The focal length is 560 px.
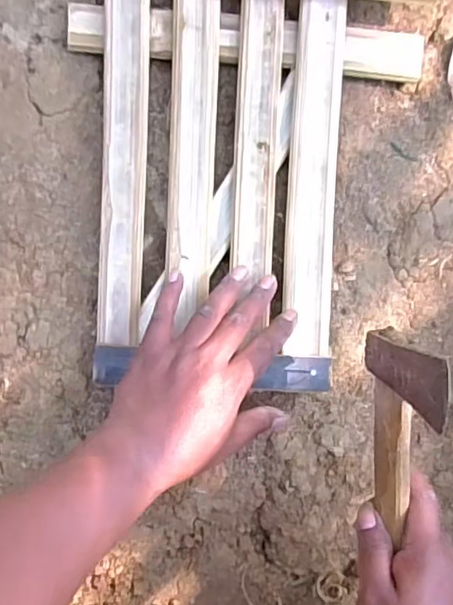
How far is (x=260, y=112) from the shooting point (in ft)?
1.552

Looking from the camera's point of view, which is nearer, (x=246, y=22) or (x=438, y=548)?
(x=438, y=548)

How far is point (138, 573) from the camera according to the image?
1.593 ft

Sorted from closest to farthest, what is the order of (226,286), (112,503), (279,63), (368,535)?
(112,503)
(368,535)
(226,286)
(279,63)

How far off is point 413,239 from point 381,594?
29.5cm

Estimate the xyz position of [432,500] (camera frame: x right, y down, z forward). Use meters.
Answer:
(0.142, 0.136, 0.361)

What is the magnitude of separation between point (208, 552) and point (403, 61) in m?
0.462

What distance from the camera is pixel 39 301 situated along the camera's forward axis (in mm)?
490

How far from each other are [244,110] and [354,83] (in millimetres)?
107

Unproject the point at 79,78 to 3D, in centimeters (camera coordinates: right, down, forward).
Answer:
(-11.7, -17.9, 49.5)

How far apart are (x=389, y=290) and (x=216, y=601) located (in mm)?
323

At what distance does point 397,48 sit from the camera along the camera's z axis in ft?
1.606

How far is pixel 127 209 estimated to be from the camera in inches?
18.37

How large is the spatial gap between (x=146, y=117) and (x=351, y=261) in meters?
0.205

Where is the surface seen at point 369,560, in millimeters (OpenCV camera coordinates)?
(99, 178, 361)

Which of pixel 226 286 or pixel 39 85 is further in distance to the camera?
pixel 39 85

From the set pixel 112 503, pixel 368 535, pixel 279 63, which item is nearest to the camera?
pixel 112 503

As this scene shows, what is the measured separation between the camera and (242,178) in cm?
47.0

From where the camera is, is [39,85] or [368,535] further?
[39,85]

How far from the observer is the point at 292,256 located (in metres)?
0.470

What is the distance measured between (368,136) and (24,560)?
1.372ft

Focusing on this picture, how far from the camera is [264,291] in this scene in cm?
44.1

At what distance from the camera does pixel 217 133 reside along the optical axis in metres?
0.493
